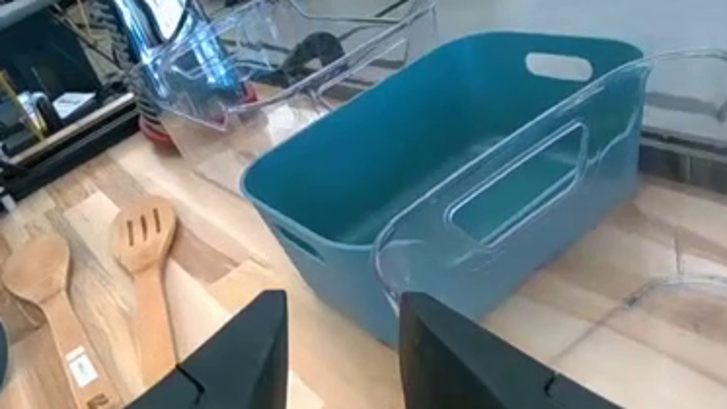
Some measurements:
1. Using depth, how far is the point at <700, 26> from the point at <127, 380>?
Around 265.4cm.
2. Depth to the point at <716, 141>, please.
Around 35.5cm.
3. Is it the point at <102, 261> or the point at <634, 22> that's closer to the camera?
The point at <102, 261>.
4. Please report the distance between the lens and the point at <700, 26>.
Around 250.1cm.
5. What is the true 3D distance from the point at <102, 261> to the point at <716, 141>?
Around 43.1cm.
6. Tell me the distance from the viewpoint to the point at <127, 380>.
Around 36.5cm.
